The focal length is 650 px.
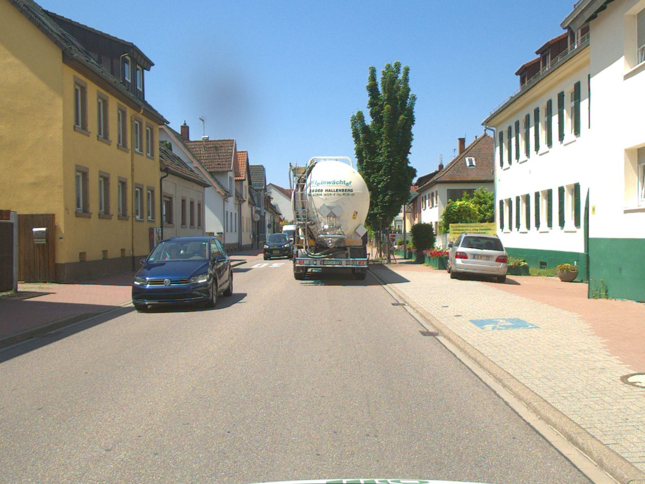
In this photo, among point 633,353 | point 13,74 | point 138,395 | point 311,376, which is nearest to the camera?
point 138,395

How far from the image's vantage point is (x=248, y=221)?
65.2 meters

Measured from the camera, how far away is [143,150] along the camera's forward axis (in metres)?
29.2

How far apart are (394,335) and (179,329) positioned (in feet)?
12.1

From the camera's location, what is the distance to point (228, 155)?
54.0 metres

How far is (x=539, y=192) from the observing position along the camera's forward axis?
95.0ft

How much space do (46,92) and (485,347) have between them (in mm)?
16894

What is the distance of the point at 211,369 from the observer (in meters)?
7.64

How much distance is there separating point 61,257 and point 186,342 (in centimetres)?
1230

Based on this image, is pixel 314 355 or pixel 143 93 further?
pixel 143 93

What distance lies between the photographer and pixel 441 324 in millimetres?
11245

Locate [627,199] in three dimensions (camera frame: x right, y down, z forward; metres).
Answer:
(6.64, -0.89, 13.98)

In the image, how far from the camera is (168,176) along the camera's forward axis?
3356 centimetres

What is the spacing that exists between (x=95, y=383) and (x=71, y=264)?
582 inches

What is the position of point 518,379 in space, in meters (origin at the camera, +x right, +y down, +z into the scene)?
(2.07, 1.39, 6.83)

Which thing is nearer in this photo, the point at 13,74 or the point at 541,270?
the point at 13,74

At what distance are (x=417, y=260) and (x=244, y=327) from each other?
22.3m

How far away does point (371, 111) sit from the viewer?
3129cm

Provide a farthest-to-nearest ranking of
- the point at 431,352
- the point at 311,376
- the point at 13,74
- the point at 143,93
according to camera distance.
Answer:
the point at 143,93
the point at 13,74
the point at 431,352
the point at 311,376

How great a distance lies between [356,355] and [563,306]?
20.1 feet

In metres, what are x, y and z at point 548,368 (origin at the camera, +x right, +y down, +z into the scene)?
(2.53, 1.34, 7.22)

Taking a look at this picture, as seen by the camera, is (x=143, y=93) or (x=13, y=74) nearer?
(x=13, y=74)

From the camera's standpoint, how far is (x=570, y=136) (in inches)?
991
